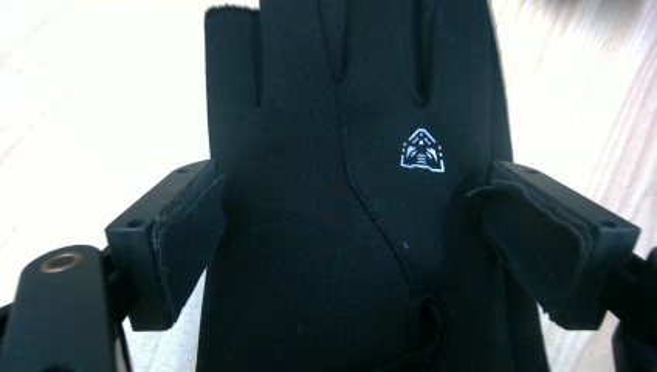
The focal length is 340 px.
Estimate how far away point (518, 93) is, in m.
0.14
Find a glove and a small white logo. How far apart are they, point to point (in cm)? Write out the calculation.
Glove: pixel (358, 282), depth ~ 9.7 cm
Small white logo: pixel (420, 149), depth ~ 11.1 cm
Difference in the image plane ~ 4.5 cm
Depth difference = 11.1 - 9.7 = 1.4 cm
Distance = sqrt(difference in the image plane**2 + depth difference**2) = sqrt(4.5**2 + 1.4**2) = 4.7 cm
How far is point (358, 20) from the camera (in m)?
0.13
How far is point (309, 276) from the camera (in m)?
0.10
